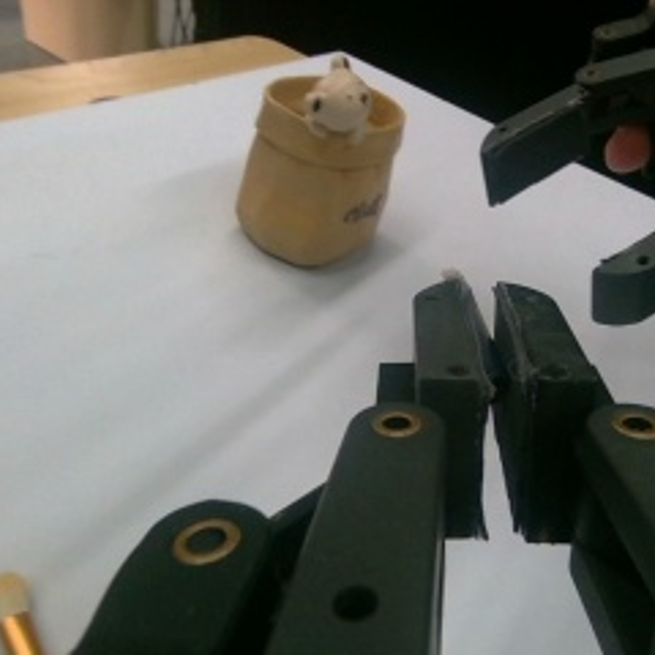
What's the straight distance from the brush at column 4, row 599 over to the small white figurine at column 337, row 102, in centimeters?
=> 21.1 cm
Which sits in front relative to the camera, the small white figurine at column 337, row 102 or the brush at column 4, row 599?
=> the brush
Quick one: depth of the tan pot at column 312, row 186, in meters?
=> 0.286 m
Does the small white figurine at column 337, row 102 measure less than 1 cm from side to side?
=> nope
